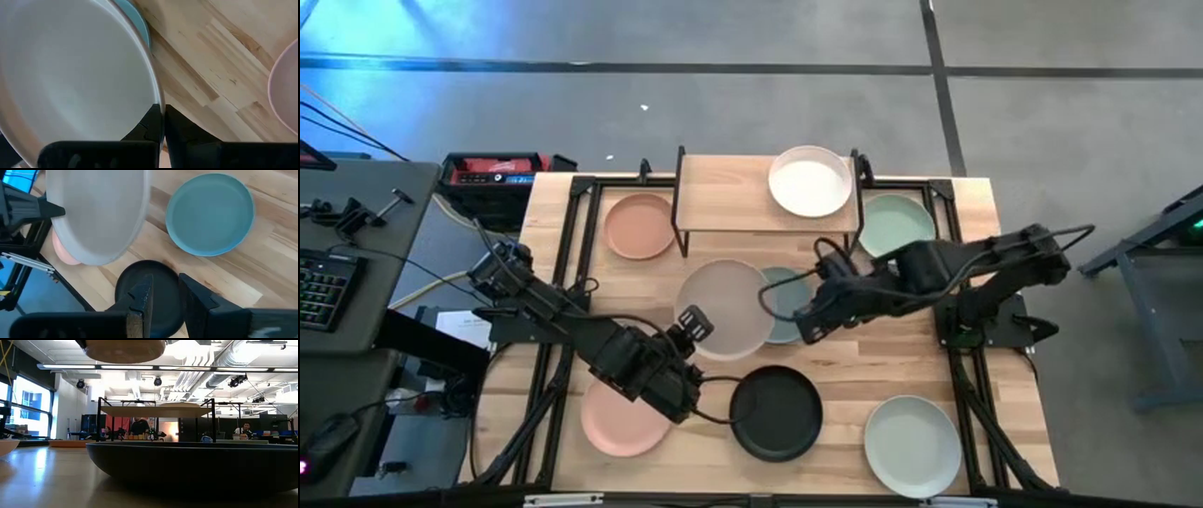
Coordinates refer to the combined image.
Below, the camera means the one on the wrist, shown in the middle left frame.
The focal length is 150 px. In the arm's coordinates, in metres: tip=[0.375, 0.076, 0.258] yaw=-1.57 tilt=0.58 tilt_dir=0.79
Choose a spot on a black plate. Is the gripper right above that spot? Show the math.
Black plate: pixel (166, 294)
Where the gripper would land: (205, 266)
Gap right in the image ≈ -0.092 m
Gap up in the image ≈ -0.071 m
Image right, in the arm's axes = (cos(yaw), sin(yaw)) = (cos(-1.57), sin(-1.57)) = (0.001, -1.000)
Image up, in the arm's axes = (-sin(yaw), cos(yaw)) = (1.000, 0.001)
Move = gap right × image right + gap up × image up = -0.092 × (0.001, -1.000) + (-0.071) × (1.000, 0.001) = (-0.071, 0.092) m
Target = tip + move = (0.375, 0.076) + (-0.071, 0.092) = (0.304, 0.168) m
Length of the move = √((-0.071)² + 0.092²) = 0.116 m
Lined up (within 0.02 m)? 0.116 ≥ 0.02, so no
